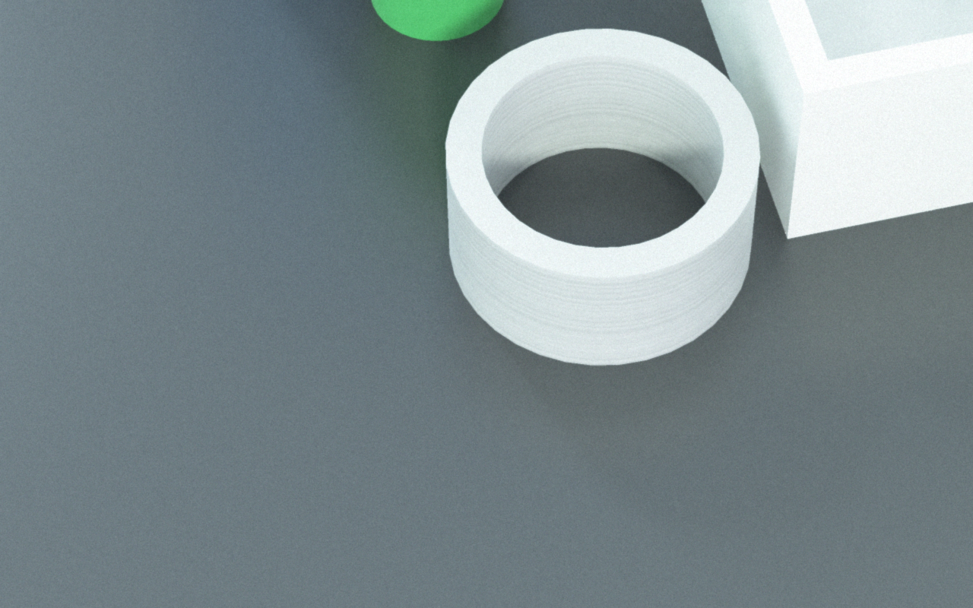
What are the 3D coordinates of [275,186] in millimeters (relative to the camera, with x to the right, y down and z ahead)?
(-70, -39, 1012)

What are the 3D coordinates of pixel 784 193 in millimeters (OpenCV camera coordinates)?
(96, -36, 989)

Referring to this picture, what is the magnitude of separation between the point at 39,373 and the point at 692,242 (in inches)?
8.31

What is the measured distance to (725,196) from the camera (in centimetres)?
94.7

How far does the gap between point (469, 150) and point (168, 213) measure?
111 mm

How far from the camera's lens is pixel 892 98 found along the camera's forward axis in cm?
94.8

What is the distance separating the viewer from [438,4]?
1.028m

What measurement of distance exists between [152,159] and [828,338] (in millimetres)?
232

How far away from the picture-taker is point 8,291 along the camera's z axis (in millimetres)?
989

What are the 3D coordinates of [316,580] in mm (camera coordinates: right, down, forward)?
(-51, 84, 927)

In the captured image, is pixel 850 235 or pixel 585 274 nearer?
pixel 585 274

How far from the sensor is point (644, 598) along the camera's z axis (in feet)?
3.023

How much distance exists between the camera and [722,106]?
96.8cm

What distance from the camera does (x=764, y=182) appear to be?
1010 mm

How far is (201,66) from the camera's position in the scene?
3.417 feet

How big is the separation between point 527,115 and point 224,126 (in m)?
0.107

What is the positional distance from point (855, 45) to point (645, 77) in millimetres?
93

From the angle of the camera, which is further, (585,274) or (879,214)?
(879,214)

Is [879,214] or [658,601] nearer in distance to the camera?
[658,601]

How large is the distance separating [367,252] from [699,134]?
114 millimetres

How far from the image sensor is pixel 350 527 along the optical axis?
0.937 metres
